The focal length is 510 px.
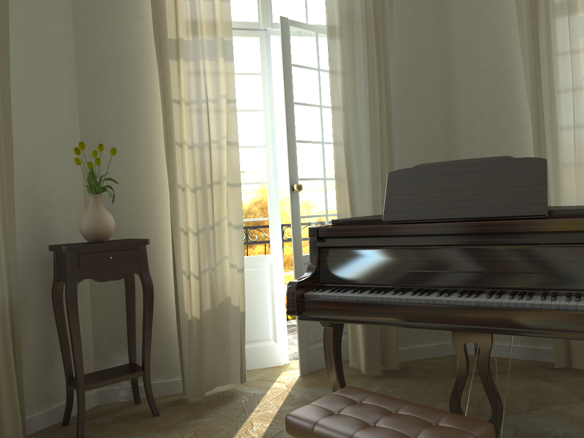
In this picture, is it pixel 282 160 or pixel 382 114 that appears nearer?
pixel 382 114

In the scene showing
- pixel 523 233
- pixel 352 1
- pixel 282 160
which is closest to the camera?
pixel 523 233

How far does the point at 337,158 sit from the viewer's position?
3.70 metres

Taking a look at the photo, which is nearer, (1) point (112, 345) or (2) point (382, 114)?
(1) point (112, 345)

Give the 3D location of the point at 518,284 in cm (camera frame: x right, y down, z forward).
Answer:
(93, 27, 209)

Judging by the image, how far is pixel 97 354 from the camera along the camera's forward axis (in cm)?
345

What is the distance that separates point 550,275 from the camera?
2.03 meters

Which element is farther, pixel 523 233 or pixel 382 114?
pixel 382 114

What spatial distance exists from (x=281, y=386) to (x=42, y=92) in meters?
2.53

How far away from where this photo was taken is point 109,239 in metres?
3.47

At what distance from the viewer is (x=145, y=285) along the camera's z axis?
3144 mm

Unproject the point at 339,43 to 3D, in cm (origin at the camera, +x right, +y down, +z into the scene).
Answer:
(34, -126, 364)

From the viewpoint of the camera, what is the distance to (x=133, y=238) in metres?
3.38

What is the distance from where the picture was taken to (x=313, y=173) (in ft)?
13.0

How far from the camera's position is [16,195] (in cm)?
302

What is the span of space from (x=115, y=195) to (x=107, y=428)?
4.89 feet

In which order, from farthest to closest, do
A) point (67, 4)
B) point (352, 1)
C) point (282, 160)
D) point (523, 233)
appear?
1. point (282, 160)
2. point (352, 1)
3. point (67, 4)
4. point (523, 233)

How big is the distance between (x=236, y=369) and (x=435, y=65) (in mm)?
2823

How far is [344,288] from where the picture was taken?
2.46m

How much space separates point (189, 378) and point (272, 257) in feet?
3.76

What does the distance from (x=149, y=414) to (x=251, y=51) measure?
277cm

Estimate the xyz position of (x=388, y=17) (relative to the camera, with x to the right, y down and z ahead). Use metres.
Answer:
(0.73, -1.51, 3.79)

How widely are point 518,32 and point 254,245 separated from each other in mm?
2596
